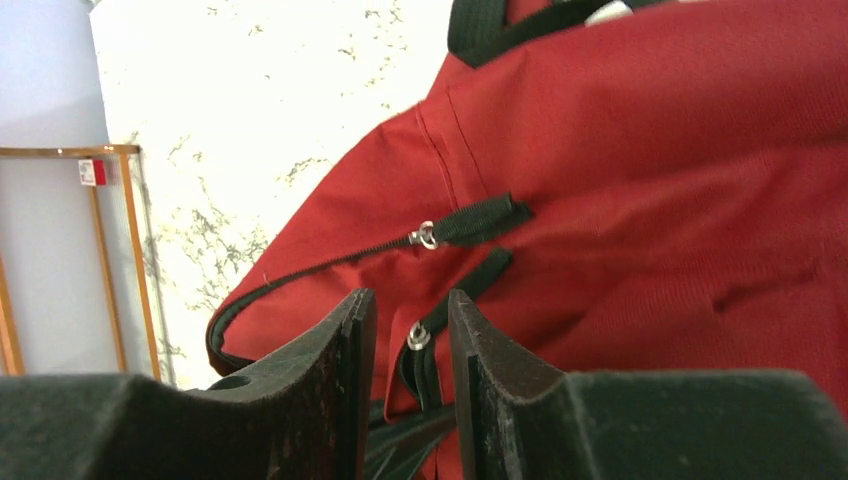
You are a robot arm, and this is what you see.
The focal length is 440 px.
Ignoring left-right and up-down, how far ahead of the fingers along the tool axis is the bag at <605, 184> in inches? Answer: 1.5 inches.
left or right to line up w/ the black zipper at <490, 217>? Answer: Right.
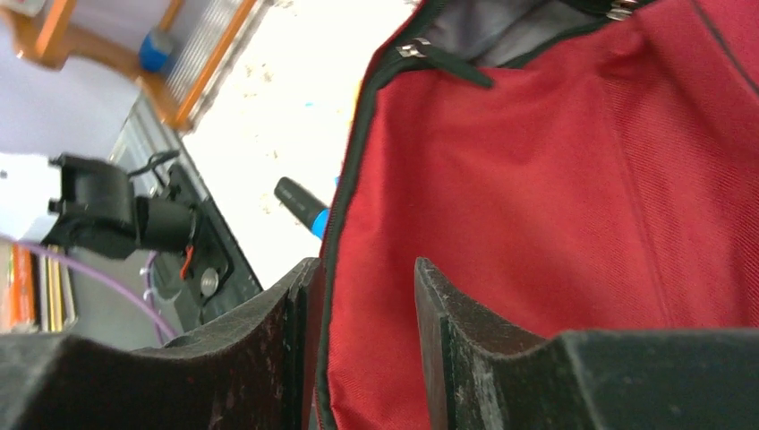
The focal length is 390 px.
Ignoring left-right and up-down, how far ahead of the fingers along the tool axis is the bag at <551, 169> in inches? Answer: 2.7 inches.
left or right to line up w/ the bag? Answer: Right.
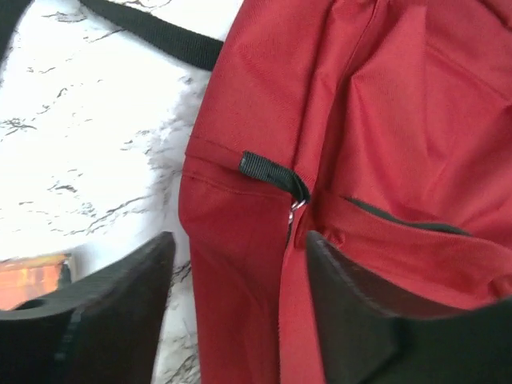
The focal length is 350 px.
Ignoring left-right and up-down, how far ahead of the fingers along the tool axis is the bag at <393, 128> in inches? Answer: 4.0 inches.
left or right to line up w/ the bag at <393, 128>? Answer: Right.
